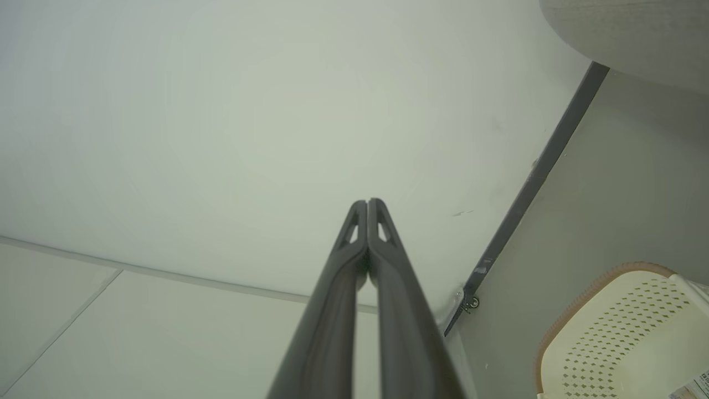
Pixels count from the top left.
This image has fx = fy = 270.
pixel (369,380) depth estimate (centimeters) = 88
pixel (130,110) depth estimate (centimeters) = 70
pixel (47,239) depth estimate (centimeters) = 101
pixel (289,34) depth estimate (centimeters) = 60
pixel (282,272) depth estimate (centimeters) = 106
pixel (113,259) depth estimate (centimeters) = 105
